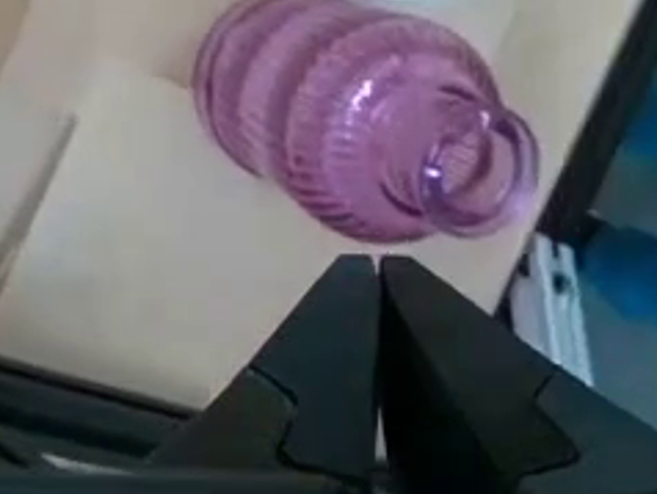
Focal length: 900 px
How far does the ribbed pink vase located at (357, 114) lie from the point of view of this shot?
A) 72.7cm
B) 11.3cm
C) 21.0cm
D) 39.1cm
C) 21.0cm
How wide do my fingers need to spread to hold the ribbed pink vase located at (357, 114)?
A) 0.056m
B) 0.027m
A) 0.056m
